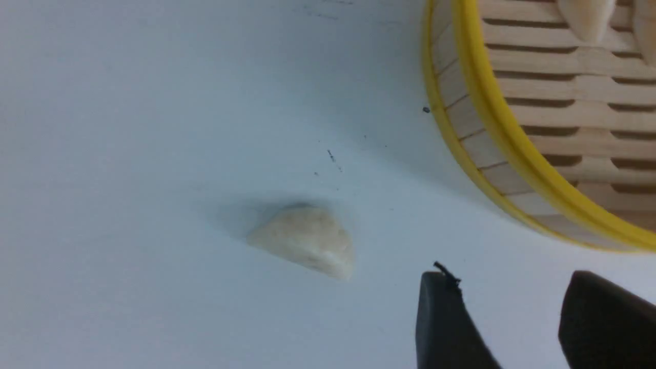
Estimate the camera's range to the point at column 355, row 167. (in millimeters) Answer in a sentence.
The estimated depth of the point at column 355, row 167 from the camera is 256 mm.
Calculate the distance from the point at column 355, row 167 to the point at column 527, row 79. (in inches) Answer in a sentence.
The point at column 527, row 79 lies at a distance from the point at column 355, row 167 of about 3.9 in.
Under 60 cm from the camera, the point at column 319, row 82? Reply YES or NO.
YES
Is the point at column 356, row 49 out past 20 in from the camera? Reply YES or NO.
NO
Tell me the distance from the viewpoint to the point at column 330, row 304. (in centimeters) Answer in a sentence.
Measured from the camera, the point at column 330, row 304 is 24.6 cm away.
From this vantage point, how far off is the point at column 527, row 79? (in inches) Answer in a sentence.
The point at column 527, row 79 has a depth from the camera of 9.4 in.
